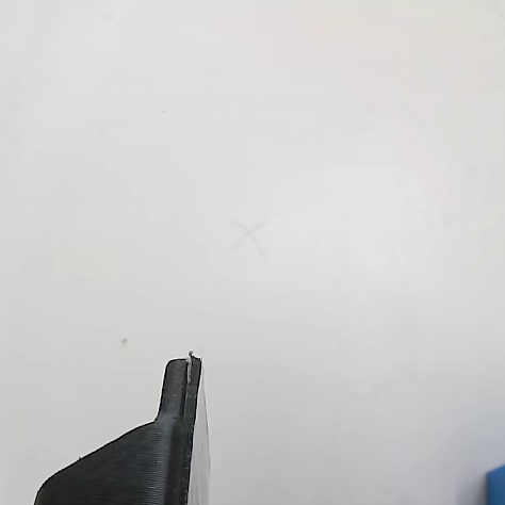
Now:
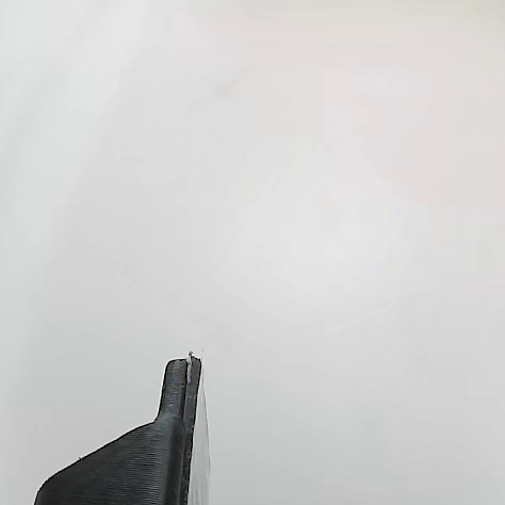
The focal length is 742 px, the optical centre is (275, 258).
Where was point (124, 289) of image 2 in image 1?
[129, 145]
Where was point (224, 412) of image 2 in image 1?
[226, 268]
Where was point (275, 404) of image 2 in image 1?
[282, 261]
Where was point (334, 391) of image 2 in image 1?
[347, 251]
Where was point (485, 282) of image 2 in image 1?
out of view
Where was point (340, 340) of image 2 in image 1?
[355, 200]
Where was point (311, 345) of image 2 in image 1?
[324, 204]
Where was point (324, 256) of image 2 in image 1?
[340, 119]
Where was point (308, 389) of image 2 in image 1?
[319, 247]
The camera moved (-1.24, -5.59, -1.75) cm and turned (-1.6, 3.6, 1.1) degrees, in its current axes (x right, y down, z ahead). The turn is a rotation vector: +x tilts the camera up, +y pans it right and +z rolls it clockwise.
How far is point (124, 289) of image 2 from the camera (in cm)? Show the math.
Match in image 1: (129, 145)
Lens distortion: too large to triangulate
Depth ≈ 26.2 cm
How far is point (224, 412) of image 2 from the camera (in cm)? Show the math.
Match in image 1: (226, 268)
Lens distortion: small
Corrected for the turn = (226, 268) rotated by (1.6, -3.6, -1.1) degrees = (179, 249)
Disparity in y = 249 - 412 = -163 px
Pixels from centre = 249 - 258 = -9 px
Depth = (focal length × move down - pixels from centre × move ahead) / disparity = (742 × (-5.59) - (-9) × (-1.75)) / (-163) = (-4147.78 - 15.75) / (-163) = -4163.53 / (-163) = 25.5 cm
